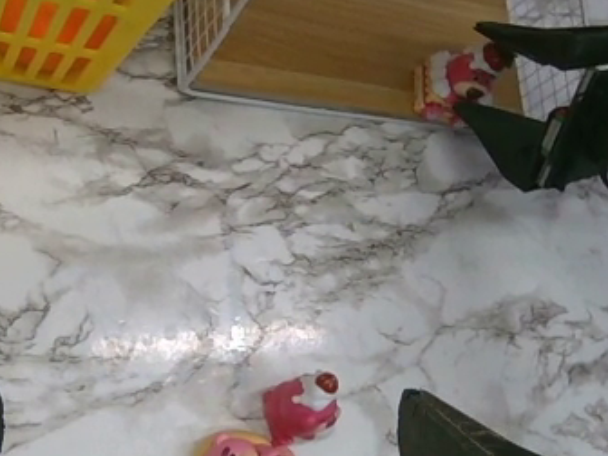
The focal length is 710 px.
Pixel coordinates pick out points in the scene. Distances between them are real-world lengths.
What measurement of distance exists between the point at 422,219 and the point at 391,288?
64mm

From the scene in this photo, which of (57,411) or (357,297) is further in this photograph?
(357,297)

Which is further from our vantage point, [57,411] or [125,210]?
[125,210]

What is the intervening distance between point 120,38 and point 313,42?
19.2 centimetres

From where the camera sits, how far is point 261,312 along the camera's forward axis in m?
0.465

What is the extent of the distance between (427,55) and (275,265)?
8.72 inches

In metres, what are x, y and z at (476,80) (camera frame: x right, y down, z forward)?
(0.121, -0.102, 0.533)

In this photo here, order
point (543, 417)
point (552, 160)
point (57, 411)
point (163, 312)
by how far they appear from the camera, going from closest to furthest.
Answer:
point (57, 411) → point (163, 312) → point (552, 160) → point (543, 417)

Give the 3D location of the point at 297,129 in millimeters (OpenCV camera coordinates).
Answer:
(-6, -69, 521)

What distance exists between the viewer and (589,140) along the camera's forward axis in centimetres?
47.6

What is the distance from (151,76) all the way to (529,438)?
382 millimetres

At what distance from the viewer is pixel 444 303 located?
53.9 cm

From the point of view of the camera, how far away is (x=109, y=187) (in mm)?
440

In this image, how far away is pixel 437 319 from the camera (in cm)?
53.2

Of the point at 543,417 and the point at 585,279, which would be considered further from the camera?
the point at 585,279

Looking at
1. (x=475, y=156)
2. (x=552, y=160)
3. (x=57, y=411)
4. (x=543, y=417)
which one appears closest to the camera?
(x=57, y=411)

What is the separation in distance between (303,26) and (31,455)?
349 mm

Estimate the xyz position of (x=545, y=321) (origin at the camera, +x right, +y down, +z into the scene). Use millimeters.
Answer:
(192, 76, 583)

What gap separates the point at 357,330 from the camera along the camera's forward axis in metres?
0.496

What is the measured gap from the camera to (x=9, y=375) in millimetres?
377

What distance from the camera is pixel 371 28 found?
1.854 feet

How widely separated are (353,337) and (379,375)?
3.2 cm

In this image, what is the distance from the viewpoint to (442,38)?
59.8 centimetres
